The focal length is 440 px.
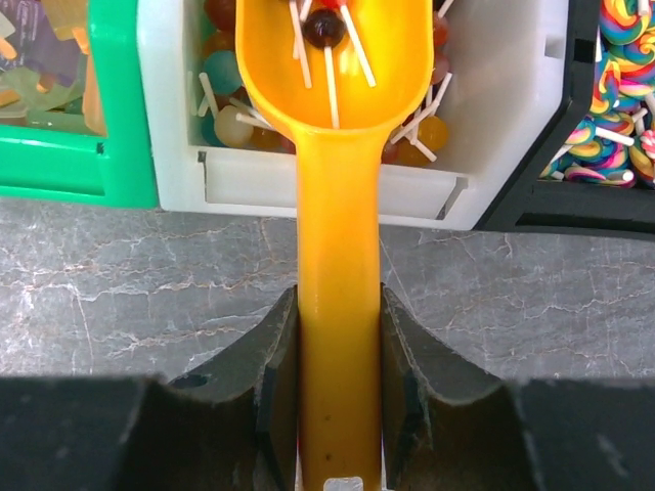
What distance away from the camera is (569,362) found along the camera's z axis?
0.23 metres

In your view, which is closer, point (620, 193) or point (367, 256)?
point (367, 256)

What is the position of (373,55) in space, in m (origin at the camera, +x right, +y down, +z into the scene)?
(0.015, -0.064, 0.148)

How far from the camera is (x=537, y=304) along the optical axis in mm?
221

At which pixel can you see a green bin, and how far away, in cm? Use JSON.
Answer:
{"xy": [17, 165], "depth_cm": 14.0}

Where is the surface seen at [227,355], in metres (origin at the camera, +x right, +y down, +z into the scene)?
(-0.020, 0.022, 0.091)

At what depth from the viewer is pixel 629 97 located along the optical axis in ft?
0.63

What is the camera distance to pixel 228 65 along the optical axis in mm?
150

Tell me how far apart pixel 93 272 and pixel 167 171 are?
6.9 centimetres

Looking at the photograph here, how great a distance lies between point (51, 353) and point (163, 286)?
1.94 inches

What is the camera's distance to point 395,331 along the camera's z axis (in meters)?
0.10

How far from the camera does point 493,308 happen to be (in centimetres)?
21.7

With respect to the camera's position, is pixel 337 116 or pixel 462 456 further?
pixel 337 116

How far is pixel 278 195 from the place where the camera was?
0.15 m

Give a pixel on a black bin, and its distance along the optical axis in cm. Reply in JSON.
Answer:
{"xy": [621, 199], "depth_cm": 18.0}

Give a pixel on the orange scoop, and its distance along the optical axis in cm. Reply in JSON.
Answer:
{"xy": [339, 205], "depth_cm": 12.1}

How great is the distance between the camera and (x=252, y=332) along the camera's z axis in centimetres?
10.4

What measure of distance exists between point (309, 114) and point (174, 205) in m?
0.06

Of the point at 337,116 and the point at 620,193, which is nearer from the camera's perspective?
the point at 337,116

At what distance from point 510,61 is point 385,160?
0.190 feet

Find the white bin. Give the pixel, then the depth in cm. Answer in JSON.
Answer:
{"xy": [222, 184], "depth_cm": 14.9}
